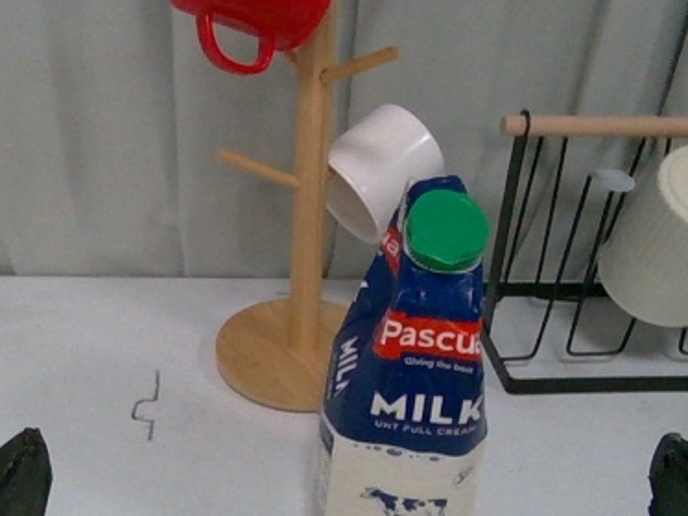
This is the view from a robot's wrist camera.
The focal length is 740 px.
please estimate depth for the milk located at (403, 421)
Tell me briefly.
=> Somewhere near 29.8cm.
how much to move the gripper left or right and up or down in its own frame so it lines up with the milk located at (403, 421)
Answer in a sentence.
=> Shift 4.5cm right and 12.7cm down.
